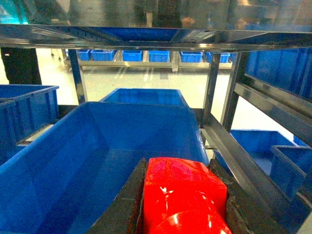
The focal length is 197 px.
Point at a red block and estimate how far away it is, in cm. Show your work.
Pixel: (184, 197)
Edge pixels: (143, 195), (226, 195)
Size in the image = 226 - 143 = 83 px
Physical size ≈ 3.2 cm
Depth = focal length · physical size / size in the image = 197 · 3.2 / 83 = 7.6 cm
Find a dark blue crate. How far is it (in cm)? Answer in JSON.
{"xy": [73, 165], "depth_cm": 51.1}
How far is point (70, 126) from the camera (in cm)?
49.0
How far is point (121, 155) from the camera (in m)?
0.617
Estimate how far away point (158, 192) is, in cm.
7.2
